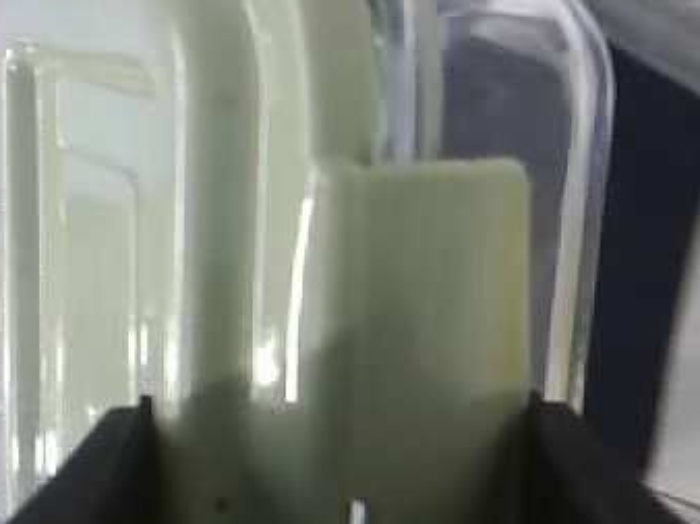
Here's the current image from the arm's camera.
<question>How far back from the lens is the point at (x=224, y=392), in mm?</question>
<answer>About 104 millimeters.</answer>
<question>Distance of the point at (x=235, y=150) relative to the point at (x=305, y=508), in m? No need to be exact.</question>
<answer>About 0.04 meters.</answer>
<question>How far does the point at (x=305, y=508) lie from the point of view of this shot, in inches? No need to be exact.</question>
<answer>About 4 inches.</answer>
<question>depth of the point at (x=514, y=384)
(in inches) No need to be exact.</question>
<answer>About 4 inches.</answer>
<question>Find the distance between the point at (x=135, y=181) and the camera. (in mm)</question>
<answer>About 119 millimeters.</answer>
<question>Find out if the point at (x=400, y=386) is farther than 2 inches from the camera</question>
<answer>Yes.</answer>
